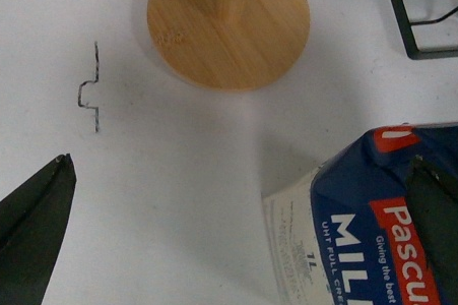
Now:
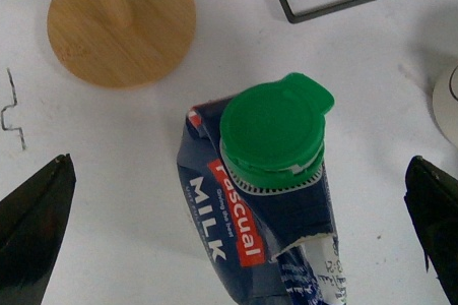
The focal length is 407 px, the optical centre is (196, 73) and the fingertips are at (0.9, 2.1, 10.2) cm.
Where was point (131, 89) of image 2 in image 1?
[225, 92]
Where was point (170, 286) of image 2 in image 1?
out of view
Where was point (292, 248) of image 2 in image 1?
out of view
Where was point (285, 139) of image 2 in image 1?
out of view
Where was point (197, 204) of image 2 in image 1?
[338, 247]
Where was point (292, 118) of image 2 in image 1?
out of view
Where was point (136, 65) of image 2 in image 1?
[236, 67]
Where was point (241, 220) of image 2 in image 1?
[413, 284]
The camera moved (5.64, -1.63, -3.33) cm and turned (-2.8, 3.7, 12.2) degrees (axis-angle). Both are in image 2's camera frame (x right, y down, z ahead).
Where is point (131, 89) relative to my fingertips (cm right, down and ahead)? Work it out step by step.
In image 1: (225, 92)
Lens distortion: small
With the camera's turn undone = (225, 92) rotated by (2.8, -3.7, -12.2) degrees = (200, 68)
Disparity in x = 200 - 131 = 69 px
Pixels from centre = 200 - 196 = 4 px
Depth = (focal length · move right - pixels from centre · move ahead) / disparity = (407 · 5.64 - 4 · (-3.33)) / 69 = (2295.48 - (-13.32)) / 69 = 2308.8 / 69 = 33.5 cm
Right of the camera = (x - centre x) · depth / focal length = (131 - 196) · 33.5 / 407 = -5.4 cm
Down from the camera = (y - centre y) · depth / focal length = (89 - 73) · 33.5 / 407 = 1.3 cm
From the fingertips = (right, down, depth) - fingertips = (-5.4, 1.3, 33.5) - (0.9, 2.1, 10.2) = (-6.3, -0.8, 23.3) cm
Between the fingers? no
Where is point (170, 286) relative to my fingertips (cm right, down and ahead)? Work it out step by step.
In image 1: out of view, so can't triangulate
Estimated depth ≈ 29.3 cm
Right of the camera = (x - centre x) · depth / focal length = (170 - 196) · 29.3 / 407 = -1.9 cm
Down from the camera = (y - centre y) · depth / focal length = (286 - 73) · 29.3 / 407 = 15.3 cm
From the fingertips = (right, down, depth) - fingertips = (-1.9, 15.3, 29.3) - (0.9, 2.1, 10.2) = (-2.8, 13.2, 19.1) cm
Between the fingers? no
